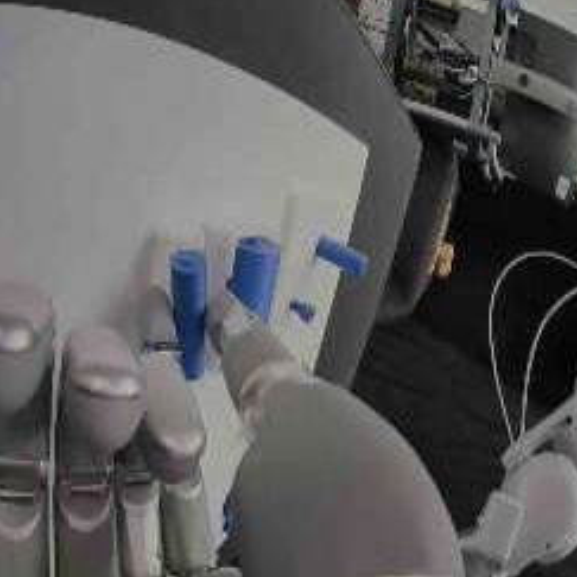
Which one is closer to the lens, pixel (340, 96) or pixel (250, 260), in this image?
a. pixel (340, 96) b. pixel (250, 260)
b

how much further is pixel (476, 347) than pixel (466, 442) from the cam
a. 166.3 centimetres b. 118.8 centimetres c. 84.8 centimetres
b

Depth to pixel (153, 134), please.
a. 19.7 centimetres b. 6.5 centimetres c. 11.3 centimetres d. 34.4 centimetres
c

Let me know the depth of pixel (464, 267).
a. 524.5 centimetres b. 88.2 centimetres c. 289.5 centimetres d. 159.8 centimetres
c

